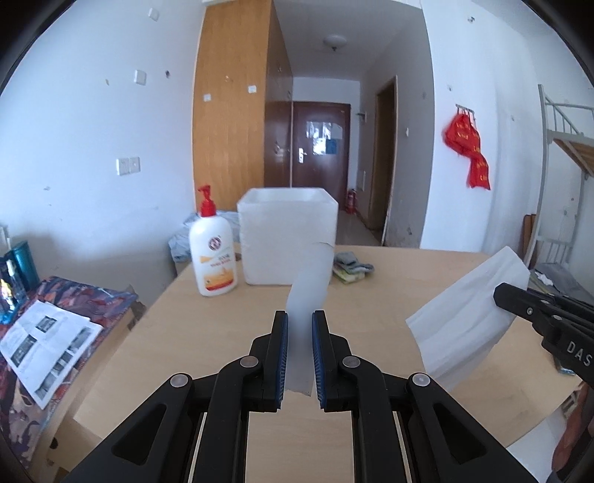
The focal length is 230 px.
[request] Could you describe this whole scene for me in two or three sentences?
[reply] A black gripper reaches over a light wooden table in a bright, white-walled room, with a pump bottle, a white box and some crumpled cloth on the tabletop. A white sheet hangs near another black gripper or arm on the right, and printed papers lie on a patterned surface at the left. Behind the table, a hallway leads to a dark door, and part of a metal-framed bunk bed shows on the right.
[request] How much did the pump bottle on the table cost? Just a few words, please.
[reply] Can't tell from the photo.
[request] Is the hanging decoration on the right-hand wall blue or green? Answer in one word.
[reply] Red
[request] please estimate depth for the white foam box at <287, 242>
[reply] 15.5 in.
